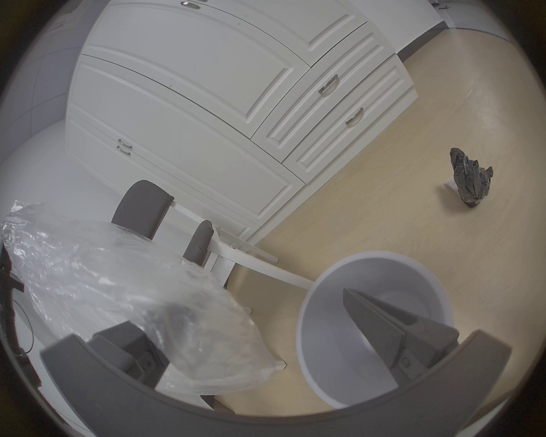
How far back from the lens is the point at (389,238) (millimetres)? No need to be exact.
It's roughly 375 millimetres from the lens.

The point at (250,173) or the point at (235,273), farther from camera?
The point at (235,273).

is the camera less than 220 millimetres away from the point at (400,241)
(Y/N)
N

